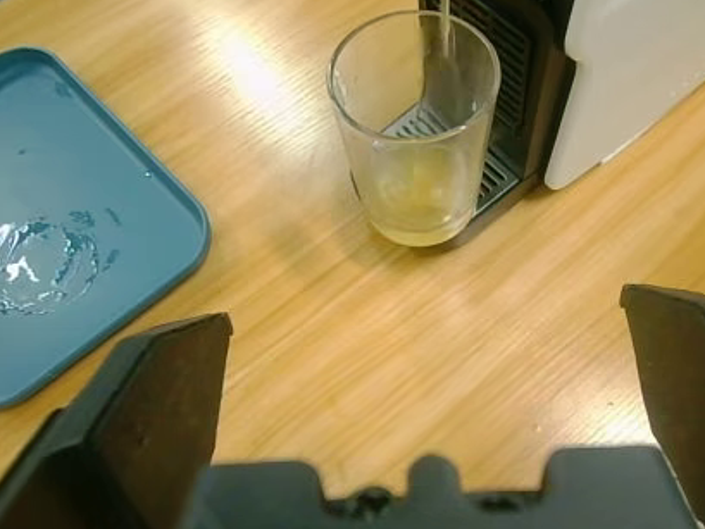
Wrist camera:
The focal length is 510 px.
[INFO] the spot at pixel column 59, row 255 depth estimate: 33.9 cm.
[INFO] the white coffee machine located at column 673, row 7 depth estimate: 24.0 cm.
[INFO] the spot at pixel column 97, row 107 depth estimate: 38.7 cm.
